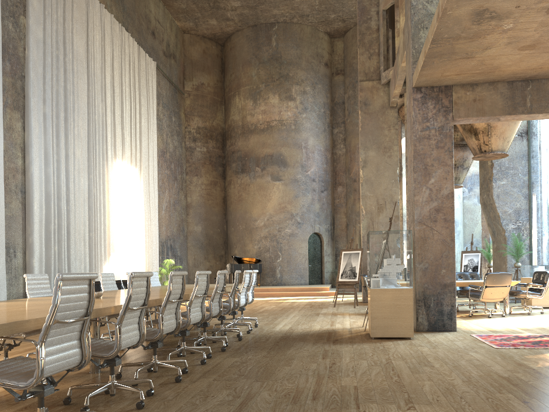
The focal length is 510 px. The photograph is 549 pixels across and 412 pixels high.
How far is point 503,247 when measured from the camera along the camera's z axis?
46.9ft

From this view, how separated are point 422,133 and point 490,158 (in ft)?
18.0

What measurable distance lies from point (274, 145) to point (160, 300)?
17.9 m

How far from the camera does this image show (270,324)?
31.0ft

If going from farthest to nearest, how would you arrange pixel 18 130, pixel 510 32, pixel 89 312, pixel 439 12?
pixel 18 130
pixel 510 32
pixel 439 12
pixel 89 312

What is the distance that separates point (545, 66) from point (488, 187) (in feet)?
24.3

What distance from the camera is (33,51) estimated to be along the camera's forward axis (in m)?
11.8

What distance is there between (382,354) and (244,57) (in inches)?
768

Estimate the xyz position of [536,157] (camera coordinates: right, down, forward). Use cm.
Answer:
(1348, -245, 2722)

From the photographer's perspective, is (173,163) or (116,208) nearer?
(116,208)

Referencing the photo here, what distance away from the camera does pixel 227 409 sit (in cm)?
360

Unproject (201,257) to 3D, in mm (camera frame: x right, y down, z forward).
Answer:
(-3255, 2306, 22922)

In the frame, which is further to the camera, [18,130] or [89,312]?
[18,130]

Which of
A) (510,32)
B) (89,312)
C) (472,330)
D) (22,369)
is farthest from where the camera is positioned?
(472,330)

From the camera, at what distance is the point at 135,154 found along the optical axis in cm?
1720

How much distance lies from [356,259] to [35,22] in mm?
9361

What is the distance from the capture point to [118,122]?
16049 mm

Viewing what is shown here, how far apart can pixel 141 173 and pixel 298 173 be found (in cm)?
739

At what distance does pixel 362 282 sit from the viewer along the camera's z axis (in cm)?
1111

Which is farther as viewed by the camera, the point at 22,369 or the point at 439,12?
the point at 439,12

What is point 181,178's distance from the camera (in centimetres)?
2248

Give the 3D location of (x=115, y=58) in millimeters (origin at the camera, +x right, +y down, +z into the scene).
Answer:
(-4794, -4411, 16158)

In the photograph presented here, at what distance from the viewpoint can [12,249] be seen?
1069 cm
